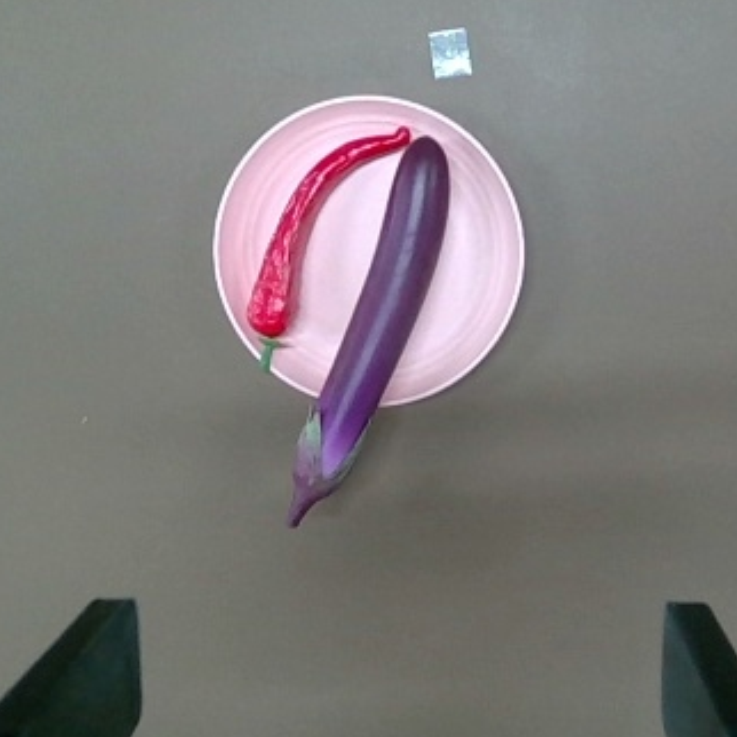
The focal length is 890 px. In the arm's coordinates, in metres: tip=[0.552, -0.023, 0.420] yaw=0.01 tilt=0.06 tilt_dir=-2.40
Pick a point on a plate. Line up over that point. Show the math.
Plate: at (477, 264)
Going straight down, the gripper lands at: (471, 302)
Gap right in the picture ≈ 0.004 m
Gap up in the picture ≈ 0.025 m
Picture right, in the arm's axes = (cos(yaw), sin(yaw)) = (cos(0.01), sin(0.01)) = (1.000, 0.010)
Picture up, in the arm's axes = (-sin(yaw), cos(yaw)) = (-0.010, 1.000)
Move = gap right · picture right + gap up · picture up = 0.004 · (1.000, 0.010) + 0.025 · (-0.010, 1.000) = (0.004, 0.025) m
Goal = tip + move = (0.552, -0.023) + (0.004, 0.025) = (0.556, 0.002) m
Distance to move = √(0.004² + 0.025²) = 0.025 m
Lined up to begin with (within 0.02 m)? 0.025 ≥ 0.02, so no
